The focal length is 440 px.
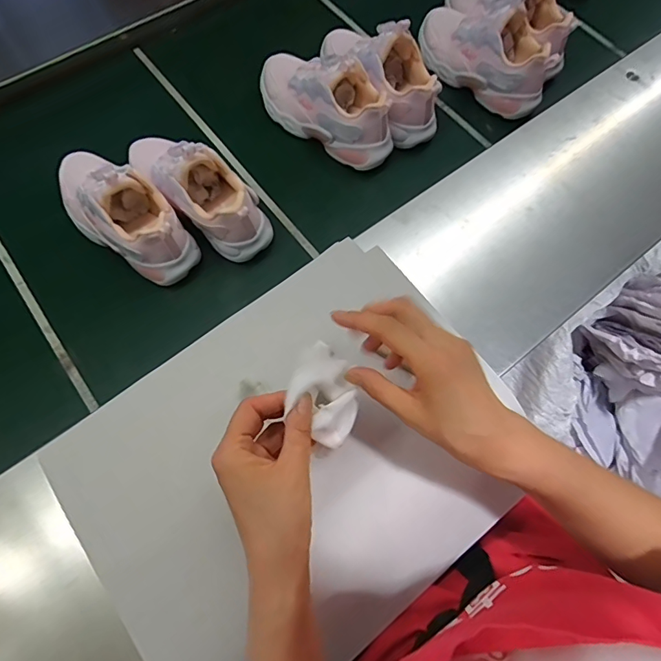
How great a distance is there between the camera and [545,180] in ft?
1.936

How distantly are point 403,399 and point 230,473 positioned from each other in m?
0.127

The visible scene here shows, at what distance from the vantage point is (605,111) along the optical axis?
637 mm

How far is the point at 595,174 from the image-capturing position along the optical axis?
0.593 meters

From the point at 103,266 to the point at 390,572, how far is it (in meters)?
0.475

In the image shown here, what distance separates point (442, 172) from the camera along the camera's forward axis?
0.649m

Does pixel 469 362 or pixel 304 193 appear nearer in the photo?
pixel 469 362

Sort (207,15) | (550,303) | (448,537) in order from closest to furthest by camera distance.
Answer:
(448,537)
(550,303)
(207,15)

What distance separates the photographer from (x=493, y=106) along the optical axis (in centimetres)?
65.8

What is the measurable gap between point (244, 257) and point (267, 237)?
0.038m

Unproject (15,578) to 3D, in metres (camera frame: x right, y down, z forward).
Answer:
(-0.684, 0.539, 0.964)

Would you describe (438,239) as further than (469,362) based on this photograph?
Yes

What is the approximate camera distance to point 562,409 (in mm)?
640

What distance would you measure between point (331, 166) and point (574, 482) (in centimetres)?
49.4

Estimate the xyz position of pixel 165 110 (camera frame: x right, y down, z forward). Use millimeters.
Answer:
(-243, -326, 655)

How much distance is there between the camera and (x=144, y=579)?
0.360m

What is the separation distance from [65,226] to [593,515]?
0.649 m

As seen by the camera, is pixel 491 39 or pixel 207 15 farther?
pixel 207 15

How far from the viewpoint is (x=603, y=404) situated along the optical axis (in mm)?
754

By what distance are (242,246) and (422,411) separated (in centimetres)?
32.9

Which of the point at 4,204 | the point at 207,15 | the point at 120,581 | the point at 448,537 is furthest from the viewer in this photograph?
the point at 207,15

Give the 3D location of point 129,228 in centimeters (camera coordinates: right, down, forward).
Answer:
(-24.8, -12.5, 54.6)

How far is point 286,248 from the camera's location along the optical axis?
576 millimetres
